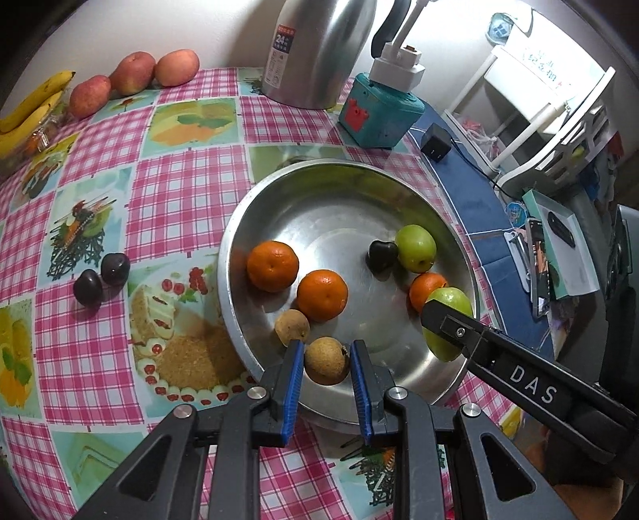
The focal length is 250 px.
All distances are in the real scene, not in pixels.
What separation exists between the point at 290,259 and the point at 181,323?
9.1 cm

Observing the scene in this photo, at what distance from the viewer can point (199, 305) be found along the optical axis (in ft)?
0.531

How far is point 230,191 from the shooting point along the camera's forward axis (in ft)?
0.654

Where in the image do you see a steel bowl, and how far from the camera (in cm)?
(280, 192), 18.7 cm

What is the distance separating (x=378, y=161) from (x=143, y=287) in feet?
0.951

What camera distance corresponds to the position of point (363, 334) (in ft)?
0.634

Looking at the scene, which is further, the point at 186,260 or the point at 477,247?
the point at 477,247

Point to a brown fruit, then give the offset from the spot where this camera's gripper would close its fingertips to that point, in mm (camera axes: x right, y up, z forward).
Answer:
[292,327], offset (-20, 5, 27)

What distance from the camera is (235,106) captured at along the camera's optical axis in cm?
24.2

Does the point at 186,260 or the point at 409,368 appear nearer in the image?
the point at 186,260

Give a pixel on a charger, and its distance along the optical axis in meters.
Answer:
[435,142], 0.302 meters

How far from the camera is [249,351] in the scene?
13.3 cm

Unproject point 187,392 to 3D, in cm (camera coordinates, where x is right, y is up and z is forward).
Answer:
(-9.4, -7.6, 13.8)

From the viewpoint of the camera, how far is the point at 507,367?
6.2 centimetres

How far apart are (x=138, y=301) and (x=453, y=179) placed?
431 millimetres

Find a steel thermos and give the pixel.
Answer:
(320, 52)

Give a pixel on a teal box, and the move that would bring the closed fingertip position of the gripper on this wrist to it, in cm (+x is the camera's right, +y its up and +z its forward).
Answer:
(380, 112), offset (6.4, 22.6, 9.4)

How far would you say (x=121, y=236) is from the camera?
0.154 m

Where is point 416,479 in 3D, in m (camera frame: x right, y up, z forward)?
(0.021, -0.044, 0.039)

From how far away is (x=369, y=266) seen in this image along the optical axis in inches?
8.57

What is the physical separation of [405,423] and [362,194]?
0.704 feet
